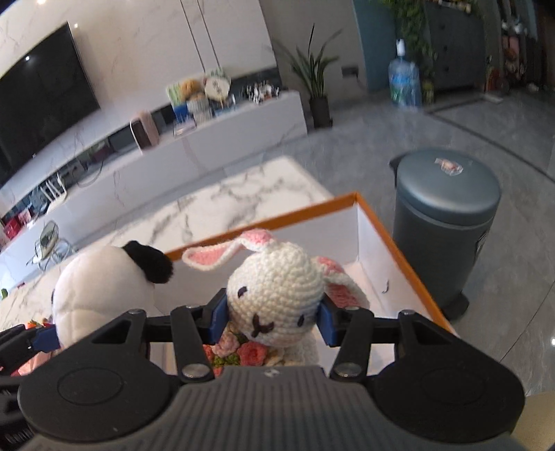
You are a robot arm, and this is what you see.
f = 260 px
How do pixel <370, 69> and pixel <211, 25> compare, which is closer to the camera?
pixel <211, 25>
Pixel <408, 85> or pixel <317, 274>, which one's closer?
pixel <317, 274>
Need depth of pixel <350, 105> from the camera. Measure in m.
about 1.88 m
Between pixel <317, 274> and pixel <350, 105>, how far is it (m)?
about 2.16 m
